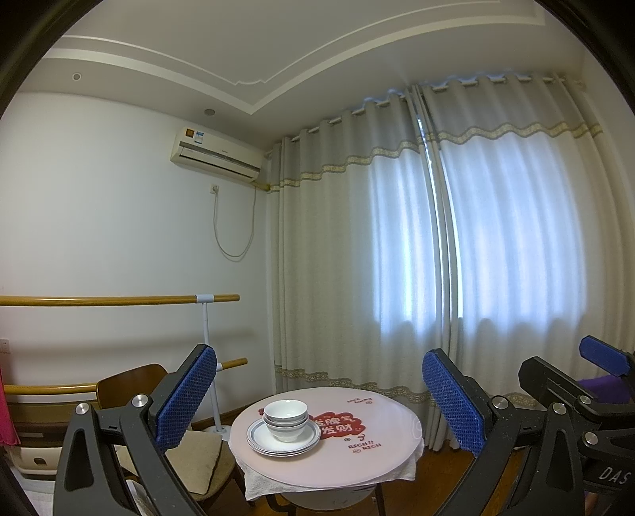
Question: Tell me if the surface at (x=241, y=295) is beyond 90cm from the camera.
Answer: Yes.

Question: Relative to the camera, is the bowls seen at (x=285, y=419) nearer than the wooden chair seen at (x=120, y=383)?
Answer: Yes.

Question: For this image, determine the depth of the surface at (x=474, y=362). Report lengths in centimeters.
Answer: 112

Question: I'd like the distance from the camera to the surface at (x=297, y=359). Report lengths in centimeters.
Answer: 190

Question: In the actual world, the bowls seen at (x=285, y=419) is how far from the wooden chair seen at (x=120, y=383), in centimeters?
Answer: 74

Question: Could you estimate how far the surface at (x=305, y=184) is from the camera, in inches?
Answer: 72

